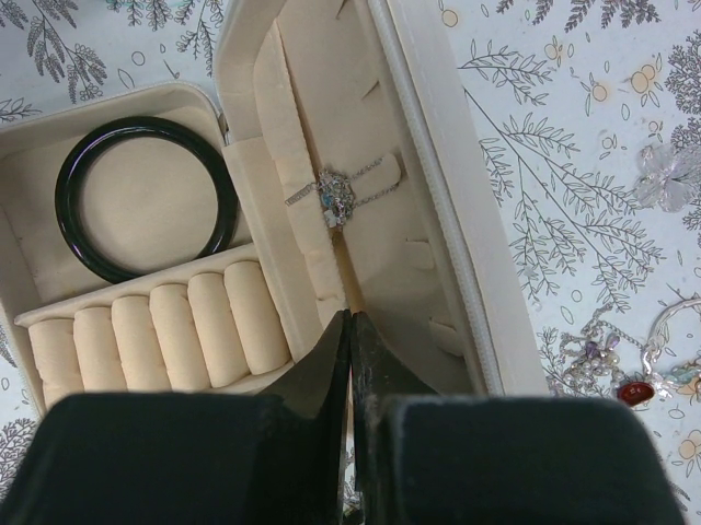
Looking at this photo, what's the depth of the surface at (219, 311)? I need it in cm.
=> Somewhere near 18cm.
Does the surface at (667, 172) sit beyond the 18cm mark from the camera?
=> Yes.
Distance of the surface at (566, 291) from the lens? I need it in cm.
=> Estimated at 22cm.
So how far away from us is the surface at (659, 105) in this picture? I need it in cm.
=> The camera is 23cm from the surface at (659, 105).
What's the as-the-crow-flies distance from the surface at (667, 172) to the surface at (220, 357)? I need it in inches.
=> The distance is about 10in.
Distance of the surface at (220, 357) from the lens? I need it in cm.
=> Maybe 18cm.
